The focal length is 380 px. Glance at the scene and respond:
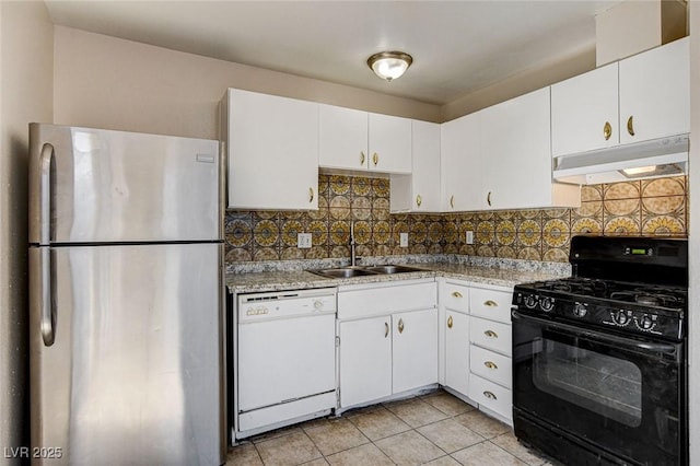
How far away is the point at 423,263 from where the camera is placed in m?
3.49

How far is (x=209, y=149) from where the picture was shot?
6.31 feet

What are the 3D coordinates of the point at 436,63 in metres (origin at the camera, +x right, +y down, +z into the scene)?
(0.62, -1.21, 2.74)

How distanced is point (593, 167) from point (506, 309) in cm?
93

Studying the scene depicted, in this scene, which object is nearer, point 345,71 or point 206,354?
point 206,354

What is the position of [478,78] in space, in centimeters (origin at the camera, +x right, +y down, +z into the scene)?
(102, -123, 304)

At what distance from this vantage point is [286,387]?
2.31 meters

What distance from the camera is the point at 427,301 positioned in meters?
2.79

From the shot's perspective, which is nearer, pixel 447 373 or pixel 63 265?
pixel 63 265

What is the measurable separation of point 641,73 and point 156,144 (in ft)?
7.92

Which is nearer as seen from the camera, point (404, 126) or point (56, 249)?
point (56, 249)

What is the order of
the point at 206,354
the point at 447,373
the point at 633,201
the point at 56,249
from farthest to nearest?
the point at 447,373
the point at 633,201
the point at 206,354
the point at 56,249

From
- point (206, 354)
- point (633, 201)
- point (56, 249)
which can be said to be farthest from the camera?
point (633, 201)

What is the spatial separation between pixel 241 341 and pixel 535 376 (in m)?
1.62

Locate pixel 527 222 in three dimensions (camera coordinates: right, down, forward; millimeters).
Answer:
(1355, -79, 2918)

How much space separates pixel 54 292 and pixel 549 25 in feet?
9.45

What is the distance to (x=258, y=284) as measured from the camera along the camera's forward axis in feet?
7.33

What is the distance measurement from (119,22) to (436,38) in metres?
1.88

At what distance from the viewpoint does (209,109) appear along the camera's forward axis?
105 inches

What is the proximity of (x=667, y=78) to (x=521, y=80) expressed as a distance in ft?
4.12

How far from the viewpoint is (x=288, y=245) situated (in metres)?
2.93

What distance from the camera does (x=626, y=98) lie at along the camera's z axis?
6.53ft

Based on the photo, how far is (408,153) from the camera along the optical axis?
304 centimetres
